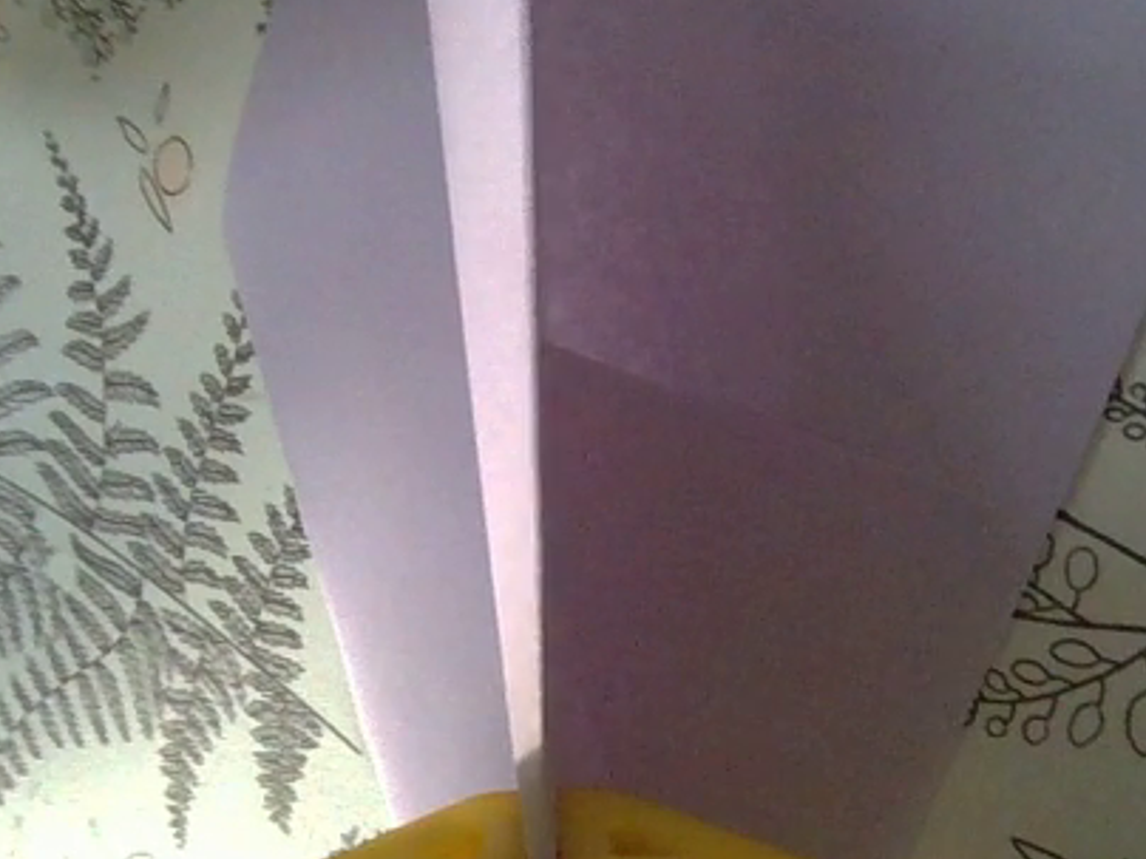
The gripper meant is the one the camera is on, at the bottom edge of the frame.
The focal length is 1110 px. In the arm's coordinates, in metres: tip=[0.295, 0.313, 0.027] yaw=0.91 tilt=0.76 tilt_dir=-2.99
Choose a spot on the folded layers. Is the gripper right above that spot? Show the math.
Folded layers: at (835, 250)
Spot straight below the gripper: (624, 800)
Gap right in the image ≈ 0.023 m
Gap up in the image ≈ 0.049 m
Image right, in the arm's axes = (cos(yaw), sin(yaw)) = (cos(0.91), sin(0.91)) = (0.614, 0.790)
Image up, in the arm's axes = (-sin(yaw), cos(yaw)) = (-0.790, 0.614)
Move = gap right × image right + gap up × image up = 0.023 × (0.614, 0.790) + 0.049 × (-0.790, 0.614) = (-0.025, 0.048) m
Target = tip + move = (0.295, 0.313) + (-0.025, 0.048) = (0.270, 0.361) m
Length of the move = √((-0.025)² + 0.048²) = 0.054 m
Lined up (within 0.02 m)? 0.054 ≥ 0.02, so no
